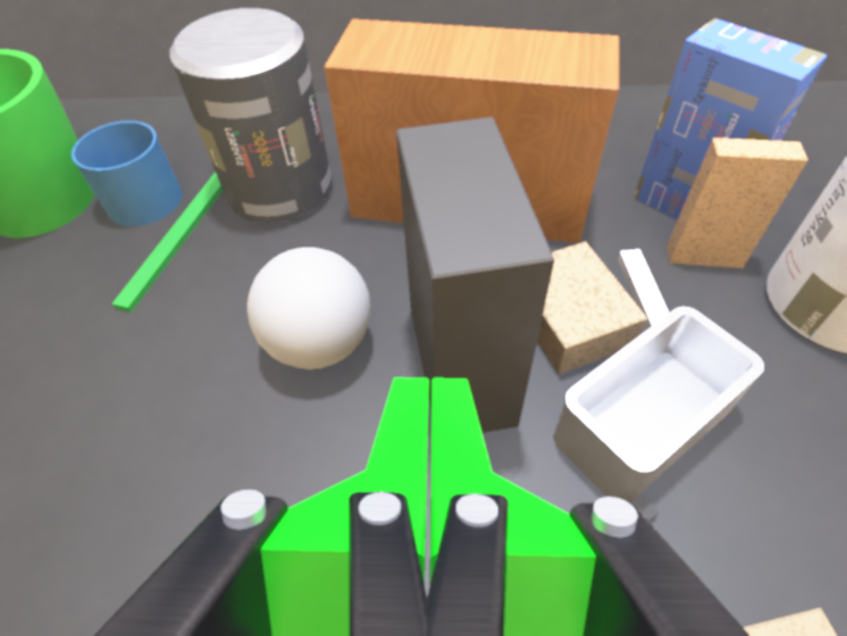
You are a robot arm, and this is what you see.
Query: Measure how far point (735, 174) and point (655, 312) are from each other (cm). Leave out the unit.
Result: 8.1
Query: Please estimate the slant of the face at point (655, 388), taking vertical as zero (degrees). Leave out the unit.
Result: 90
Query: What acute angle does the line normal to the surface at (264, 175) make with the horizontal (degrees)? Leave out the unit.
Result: 0
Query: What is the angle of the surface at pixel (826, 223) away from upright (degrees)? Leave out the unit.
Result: 0
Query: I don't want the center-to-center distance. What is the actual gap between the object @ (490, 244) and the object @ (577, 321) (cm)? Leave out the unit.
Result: 1.6
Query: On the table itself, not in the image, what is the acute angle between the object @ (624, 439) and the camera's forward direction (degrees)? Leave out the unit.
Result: 55
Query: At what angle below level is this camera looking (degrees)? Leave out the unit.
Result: 52
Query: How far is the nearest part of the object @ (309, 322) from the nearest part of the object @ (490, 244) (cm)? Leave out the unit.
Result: 2.2
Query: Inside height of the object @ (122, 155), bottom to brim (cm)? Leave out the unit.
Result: 4.2
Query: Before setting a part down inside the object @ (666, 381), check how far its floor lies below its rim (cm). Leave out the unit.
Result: 3.4
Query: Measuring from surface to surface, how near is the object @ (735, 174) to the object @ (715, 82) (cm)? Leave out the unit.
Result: 0.8
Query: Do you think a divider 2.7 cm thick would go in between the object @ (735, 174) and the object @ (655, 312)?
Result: no
